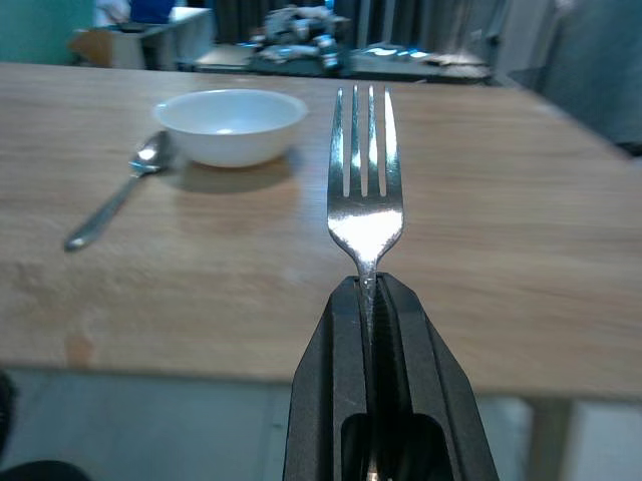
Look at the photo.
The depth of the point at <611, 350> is 237 mm.
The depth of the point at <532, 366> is 224 mm.
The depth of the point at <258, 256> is 289 mm.
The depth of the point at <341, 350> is 76 mm.
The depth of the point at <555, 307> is 263 mm.
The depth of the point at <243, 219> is 327 mm.
